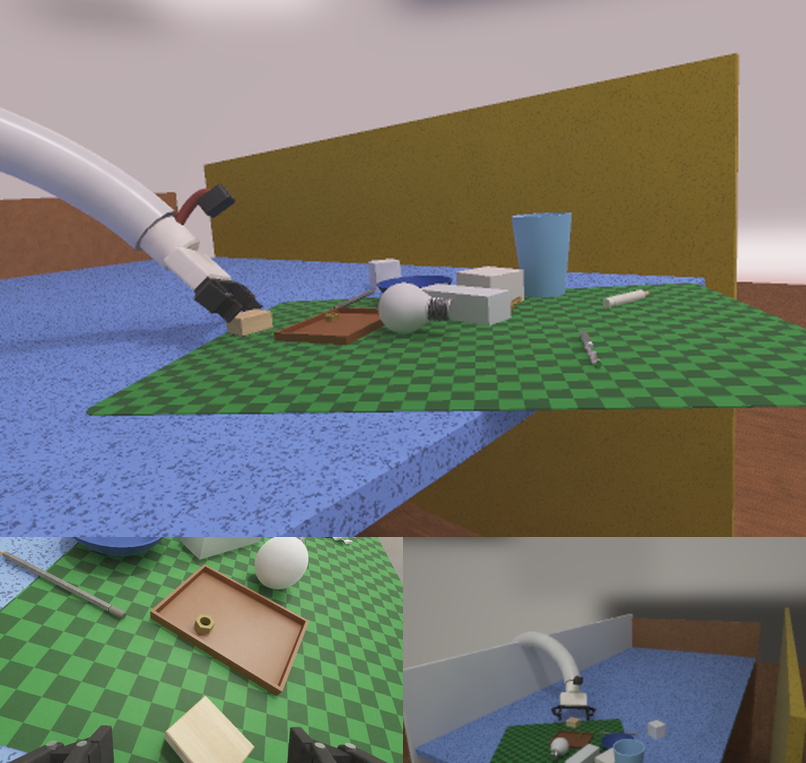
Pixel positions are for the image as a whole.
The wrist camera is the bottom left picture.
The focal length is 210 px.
Determine whether the pencil is within 0.34 meters of the end-effector fingertips. Return a boolean. True
Should the TCP slide left or right to align with the tray? Use a full sentence. Relative to my fingers, the tray is on my right.
What's the along-axis gap between the gripper tips and the tray (metres)? Use a full sentence. Only counting the approach direction, the tray is forward of the fingertip plane by 0.10 meters.
How far does the bulb lie from the point of view of this shot (metres)? Use a full sentence. Along the camera's viewing axis, the bulb is 0.21 meters out.
Which way is the bulb from the fingertips, left or right, and how far (metres)? Use a full sentence. The side offset from the fingertips to the bulb works out to 0.08 meters to the right.
To center the nut on the gripper's axis, what sideways and vertical motion is required (metres)? Use a full sentence. Aligning the claw with the nut in the gripper's own frame takes 0.00 meters to the right and 0.07 meters up.
if the hand moves 0.2 meters straight ahead, does it still fall short of the nut
Return a boolean. False
